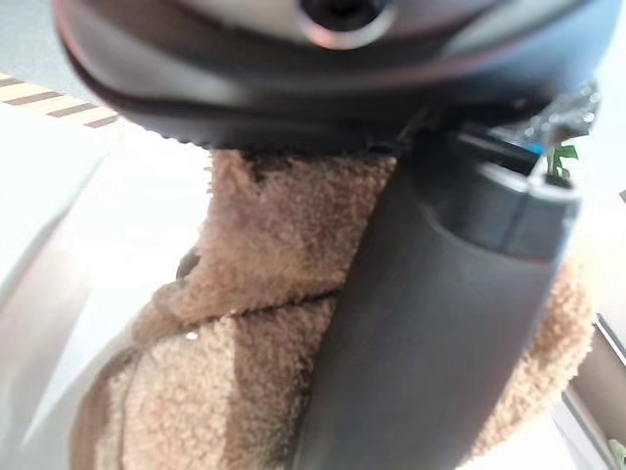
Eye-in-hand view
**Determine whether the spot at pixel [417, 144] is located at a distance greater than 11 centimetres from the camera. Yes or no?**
no

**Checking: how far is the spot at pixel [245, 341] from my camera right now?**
about 7.5 centimetres

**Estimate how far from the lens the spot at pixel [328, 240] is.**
about 7.3 centimetres

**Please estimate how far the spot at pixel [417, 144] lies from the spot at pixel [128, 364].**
about 8.9 centimetres

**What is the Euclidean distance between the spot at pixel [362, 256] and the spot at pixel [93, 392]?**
about 7.8 centimetres

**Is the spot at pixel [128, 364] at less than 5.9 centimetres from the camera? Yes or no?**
no

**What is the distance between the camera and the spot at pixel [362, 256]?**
about 6.8 centimetres

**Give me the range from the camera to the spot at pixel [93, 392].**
about 7.7 centimetres

